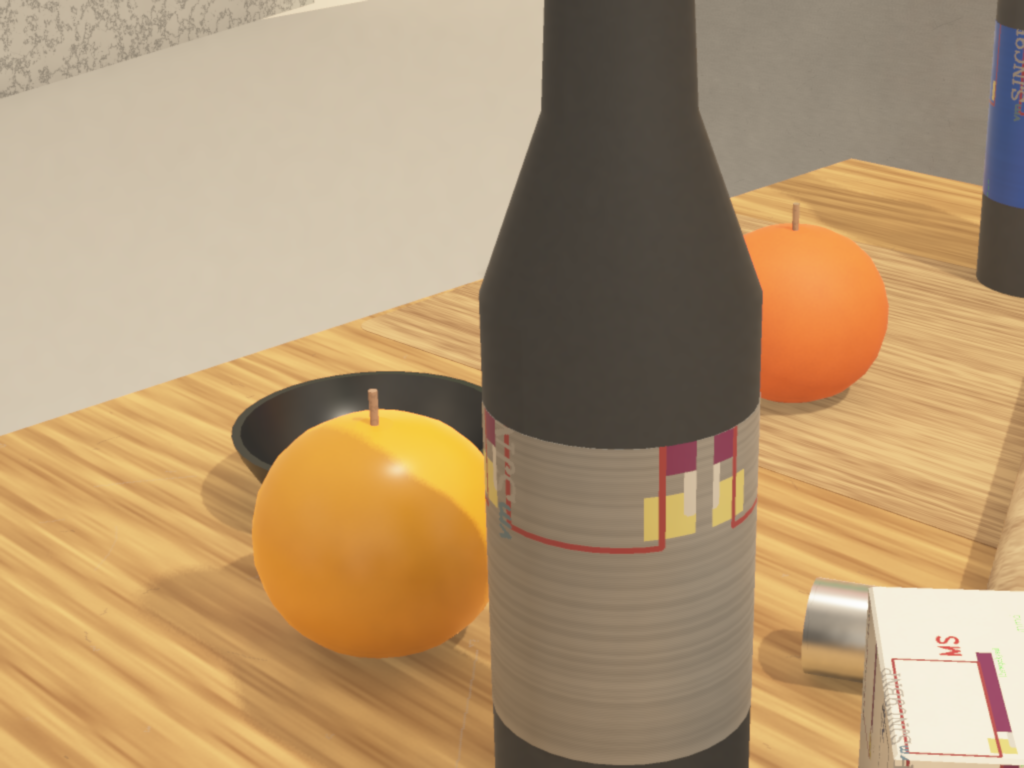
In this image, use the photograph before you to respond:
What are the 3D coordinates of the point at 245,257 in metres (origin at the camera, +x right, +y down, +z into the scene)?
(-0.520, -0.247, 3.434)

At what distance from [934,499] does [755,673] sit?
0.128 meters

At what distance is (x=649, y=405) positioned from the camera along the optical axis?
0.350 metres

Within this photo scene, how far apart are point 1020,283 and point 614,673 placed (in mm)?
451

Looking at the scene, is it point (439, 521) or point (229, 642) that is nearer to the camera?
point (439, 521)

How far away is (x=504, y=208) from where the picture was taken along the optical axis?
12.128ft

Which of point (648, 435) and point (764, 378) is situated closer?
point (648, 435)

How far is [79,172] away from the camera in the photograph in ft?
13.297

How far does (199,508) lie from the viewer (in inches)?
23.42

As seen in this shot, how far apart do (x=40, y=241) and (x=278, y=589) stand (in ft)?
10.598

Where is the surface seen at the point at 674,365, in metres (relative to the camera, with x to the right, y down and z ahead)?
(0.032, -0.004, 0.348)

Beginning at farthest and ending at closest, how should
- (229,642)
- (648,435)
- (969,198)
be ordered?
(969,198) → (229,642) → (648,435)

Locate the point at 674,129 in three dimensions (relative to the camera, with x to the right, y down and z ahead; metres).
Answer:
(0.032, -0.050, 0.346)

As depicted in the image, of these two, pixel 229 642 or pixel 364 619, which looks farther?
pixel 229 642

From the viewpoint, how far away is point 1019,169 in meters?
0.747

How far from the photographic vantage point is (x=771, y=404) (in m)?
0.664

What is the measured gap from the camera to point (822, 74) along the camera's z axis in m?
1.945

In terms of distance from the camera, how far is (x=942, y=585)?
0.533m

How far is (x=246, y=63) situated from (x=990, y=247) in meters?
4.552

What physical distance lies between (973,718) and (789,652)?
0.527 ft

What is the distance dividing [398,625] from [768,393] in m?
0.223

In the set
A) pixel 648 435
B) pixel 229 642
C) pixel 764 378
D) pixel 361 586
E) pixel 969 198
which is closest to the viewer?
pixel 648 435

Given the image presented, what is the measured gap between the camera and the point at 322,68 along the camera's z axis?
5039 mm
